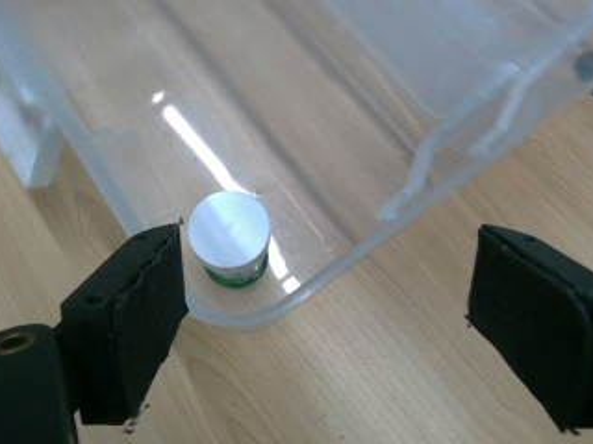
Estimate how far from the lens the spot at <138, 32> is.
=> 305 millimetres
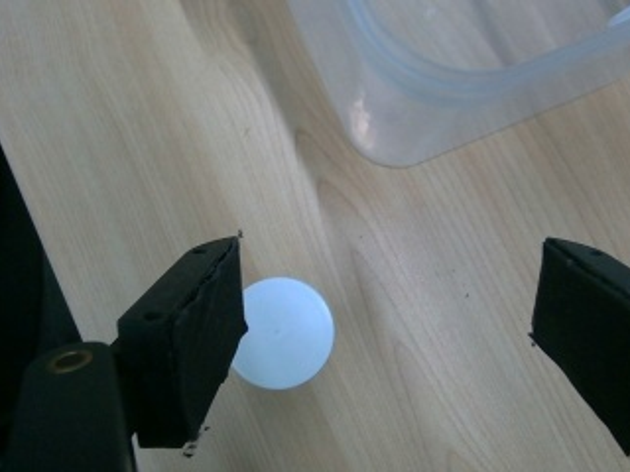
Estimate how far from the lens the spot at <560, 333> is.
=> 85 millimetres
